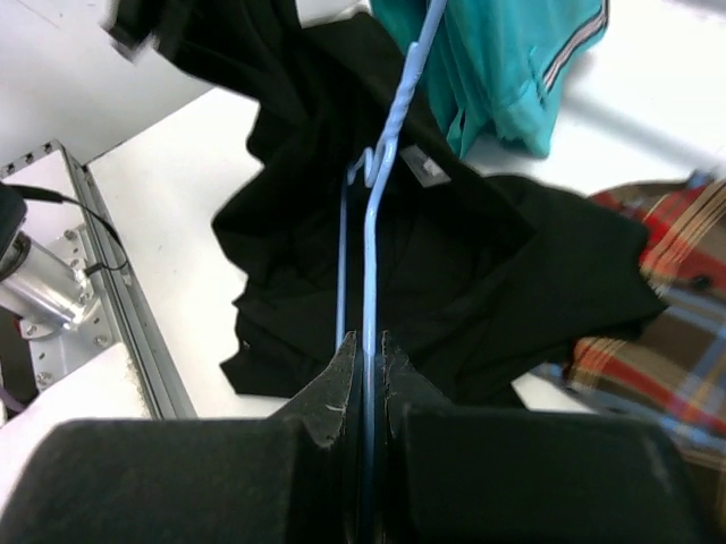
The shirt at pixel (329,227) appears at a camera distance of 37 cm.
The estimated depth of the surface at (587,235) from the camera is 33 cm.
Relative to the camera, the surface at (109,347) sits at a depth of 42 cm.
The surface at (184,272) is at a depth of 47 cm.
The extra depth of the surface at (474,93) over the surface at (408,351) is 9 cm.
Of the surface at (447,343) and the surface at (114,323), the one nearer the lens is the surface at (447,343).
Between the surface at (114,323) and the shirt at pixel (329,227), the distance is 25 cm.
